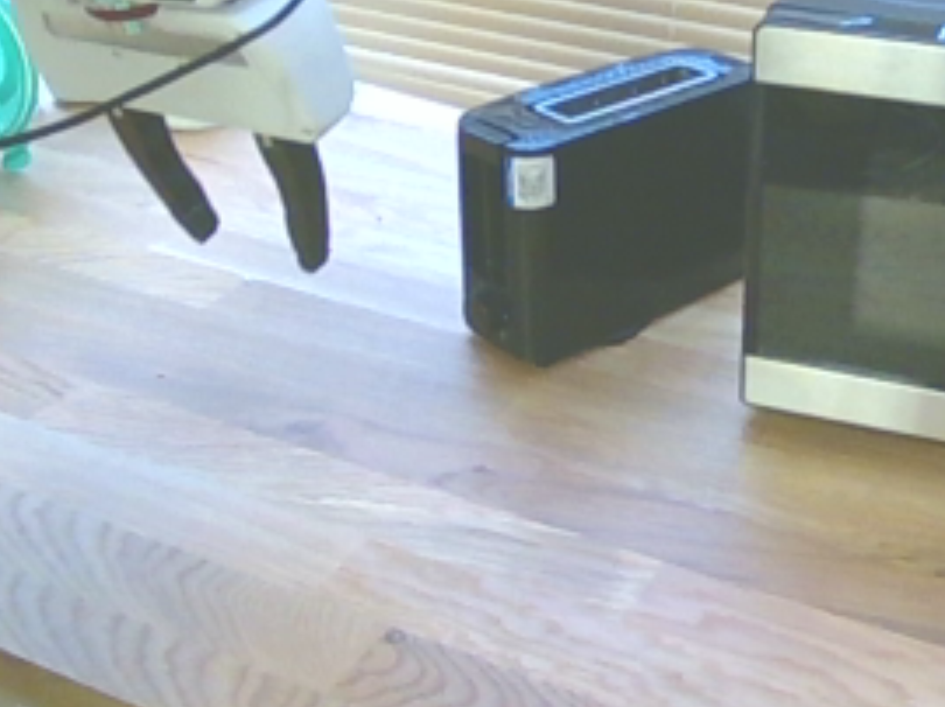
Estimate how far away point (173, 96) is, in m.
0.689
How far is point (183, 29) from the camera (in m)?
0.655
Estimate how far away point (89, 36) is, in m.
0.692
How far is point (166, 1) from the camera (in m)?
0.619
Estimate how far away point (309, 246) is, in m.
0.735
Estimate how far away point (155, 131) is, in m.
0.742
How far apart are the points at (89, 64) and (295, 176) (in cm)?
12.1
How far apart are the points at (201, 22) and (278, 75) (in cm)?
4.1
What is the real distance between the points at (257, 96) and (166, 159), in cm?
12.6
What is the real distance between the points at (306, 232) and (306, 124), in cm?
9.2
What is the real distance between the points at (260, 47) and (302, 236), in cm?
13.1
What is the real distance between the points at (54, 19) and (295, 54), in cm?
16.1
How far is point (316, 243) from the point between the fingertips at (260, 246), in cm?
5.3
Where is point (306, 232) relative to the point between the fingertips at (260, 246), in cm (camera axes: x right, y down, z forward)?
3.8, -0.5, -4.6
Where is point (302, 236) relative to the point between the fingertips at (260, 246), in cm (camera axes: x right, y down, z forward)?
3.7, -0.3, -4.7
